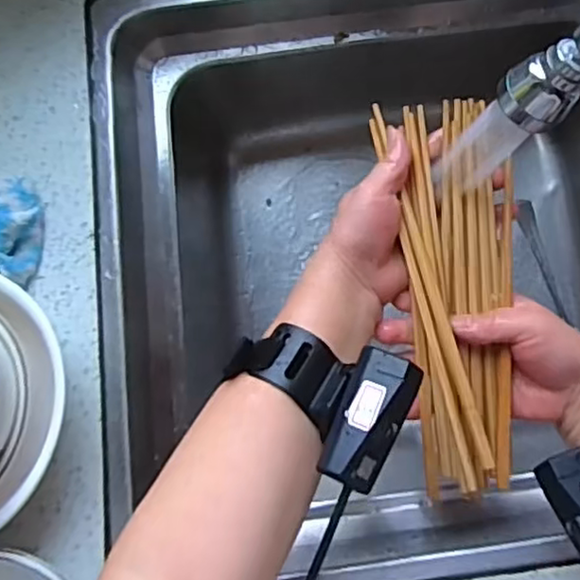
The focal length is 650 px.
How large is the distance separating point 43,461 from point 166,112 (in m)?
0.28

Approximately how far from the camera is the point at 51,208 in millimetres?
484

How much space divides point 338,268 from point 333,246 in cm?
1.6

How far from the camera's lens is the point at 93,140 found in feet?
1.59

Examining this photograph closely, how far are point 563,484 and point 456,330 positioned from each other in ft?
0.33

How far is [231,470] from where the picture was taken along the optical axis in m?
0.34

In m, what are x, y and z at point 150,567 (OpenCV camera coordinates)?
(-0.059, 0.117, 0.322)

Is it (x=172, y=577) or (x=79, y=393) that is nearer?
(x=172, y=577)

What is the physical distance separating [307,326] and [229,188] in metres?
0.35

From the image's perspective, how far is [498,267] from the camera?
0.42m

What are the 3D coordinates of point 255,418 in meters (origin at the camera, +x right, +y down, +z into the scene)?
(-0.016, 0.063, 0.359)

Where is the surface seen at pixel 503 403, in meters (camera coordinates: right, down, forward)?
(0.135, 0.067, 0.415)

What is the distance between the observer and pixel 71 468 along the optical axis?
1.555ft

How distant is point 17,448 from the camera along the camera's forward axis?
42.4 centimetres

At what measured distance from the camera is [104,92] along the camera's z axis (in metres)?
0.49

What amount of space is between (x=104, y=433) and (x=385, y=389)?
0.21 m

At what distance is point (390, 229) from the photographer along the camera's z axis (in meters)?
0.41

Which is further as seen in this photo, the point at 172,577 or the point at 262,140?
the point at 262,140

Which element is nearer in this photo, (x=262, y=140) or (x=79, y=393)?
(x=79, y=393)

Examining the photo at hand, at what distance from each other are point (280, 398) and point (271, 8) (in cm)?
33.0

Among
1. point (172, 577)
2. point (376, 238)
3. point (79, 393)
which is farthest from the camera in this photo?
point (79, 393)

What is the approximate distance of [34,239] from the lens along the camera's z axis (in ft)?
1.56

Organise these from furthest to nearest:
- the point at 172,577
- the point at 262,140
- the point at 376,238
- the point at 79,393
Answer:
1. the point at 262,140
2. the point at 79,393
3. the point at 376,238
4. the point at 172,577
